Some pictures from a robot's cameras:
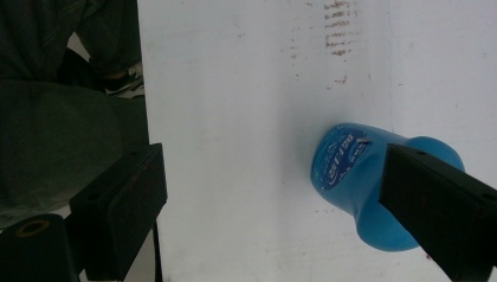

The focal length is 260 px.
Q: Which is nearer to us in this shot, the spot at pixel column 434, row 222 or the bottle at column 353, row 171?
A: the spot at pixel column 434, row 222
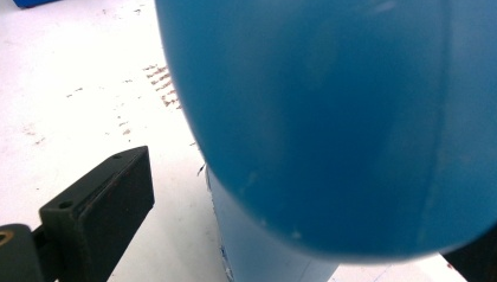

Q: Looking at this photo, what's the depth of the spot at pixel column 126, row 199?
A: approx. 7.7 cm
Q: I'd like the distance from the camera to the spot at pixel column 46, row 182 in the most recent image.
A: approx. 18.5 cm
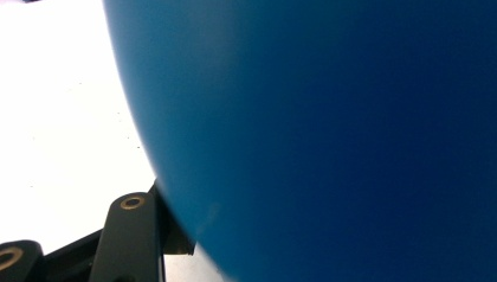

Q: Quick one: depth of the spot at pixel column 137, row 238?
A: approx. 6.4 cm
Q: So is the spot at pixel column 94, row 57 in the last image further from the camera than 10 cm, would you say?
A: yep
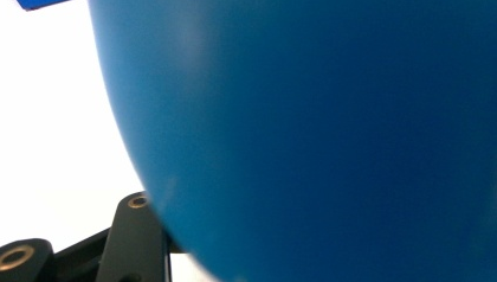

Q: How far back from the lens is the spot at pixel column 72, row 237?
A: approx. 15.9 cm
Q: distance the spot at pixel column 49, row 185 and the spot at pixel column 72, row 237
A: approx. 4.7 cm
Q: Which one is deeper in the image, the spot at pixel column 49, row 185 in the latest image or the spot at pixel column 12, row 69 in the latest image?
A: the spot at pixel column 12, row 69 in the latest image
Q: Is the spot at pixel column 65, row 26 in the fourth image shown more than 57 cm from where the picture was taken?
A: nope
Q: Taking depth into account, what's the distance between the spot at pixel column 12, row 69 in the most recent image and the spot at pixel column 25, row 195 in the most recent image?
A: approx. 15.7 cm
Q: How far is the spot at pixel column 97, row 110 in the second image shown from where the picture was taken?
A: approx. 22.6 cm
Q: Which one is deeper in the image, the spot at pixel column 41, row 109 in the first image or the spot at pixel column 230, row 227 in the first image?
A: the spot at pixel column 41, row 109 in the first image
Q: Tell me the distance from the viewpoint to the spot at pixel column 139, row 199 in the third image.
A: approx. 8.4 cm
